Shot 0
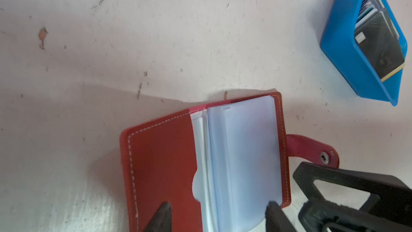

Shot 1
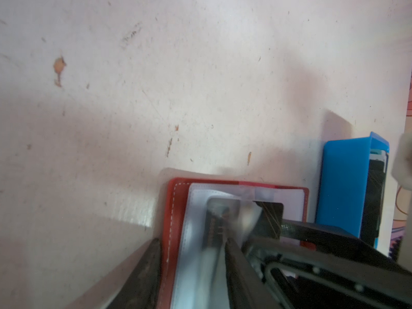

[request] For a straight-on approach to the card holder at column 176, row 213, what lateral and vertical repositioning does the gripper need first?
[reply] Left 8 mm and up 15 mm.
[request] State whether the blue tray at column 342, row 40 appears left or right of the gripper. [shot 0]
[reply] Right.
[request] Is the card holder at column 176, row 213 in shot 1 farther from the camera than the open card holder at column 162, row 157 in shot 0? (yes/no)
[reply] No.
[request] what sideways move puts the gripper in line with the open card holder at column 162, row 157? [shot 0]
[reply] Left 34 mm.
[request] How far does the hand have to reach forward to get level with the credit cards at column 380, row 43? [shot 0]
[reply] About 179 mm.
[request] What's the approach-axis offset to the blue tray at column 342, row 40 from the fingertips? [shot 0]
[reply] About 163 mm.
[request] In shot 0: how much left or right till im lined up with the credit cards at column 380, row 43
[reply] Right 183 mm.
